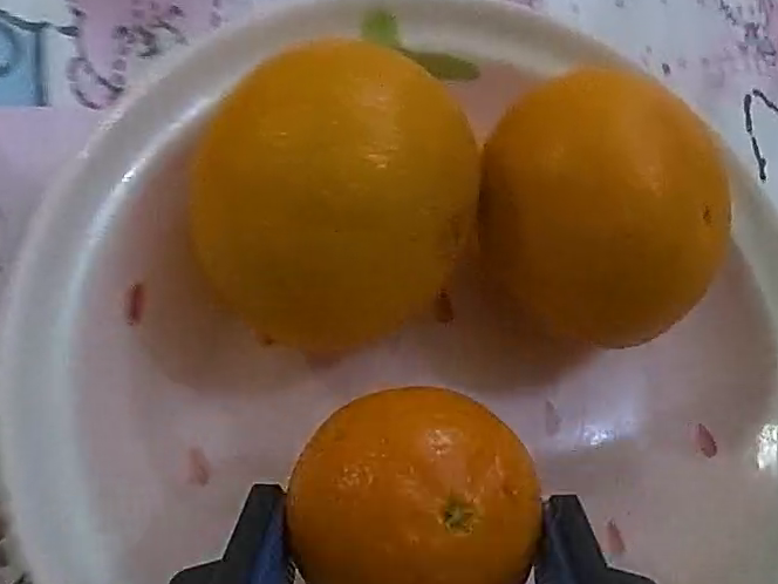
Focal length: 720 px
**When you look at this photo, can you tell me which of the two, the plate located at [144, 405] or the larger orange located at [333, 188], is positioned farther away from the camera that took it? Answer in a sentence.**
The plate is the more distant one.

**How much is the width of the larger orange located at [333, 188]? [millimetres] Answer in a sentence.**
It measures about 54mm.

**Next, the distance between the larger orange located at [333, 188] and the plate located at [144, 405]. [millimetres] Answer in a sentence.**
That's roughly 63mm.

